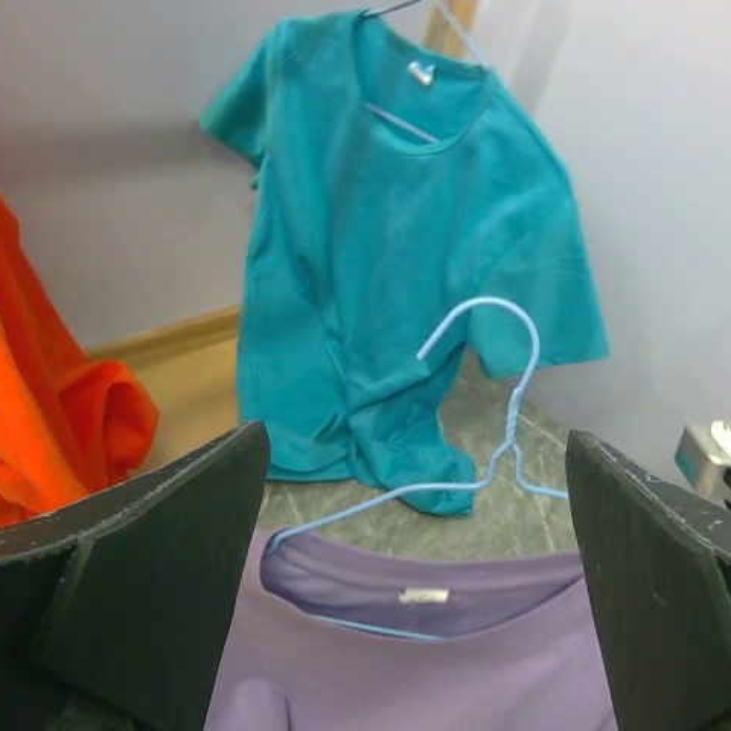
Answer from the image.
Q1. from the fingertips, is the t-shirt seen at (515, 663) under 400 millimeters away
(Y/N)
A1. Y

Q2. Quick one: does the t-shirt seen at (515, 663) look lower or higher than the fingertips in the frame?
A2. lower

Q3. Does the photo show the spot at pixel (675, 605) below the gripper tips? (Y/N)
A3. Y

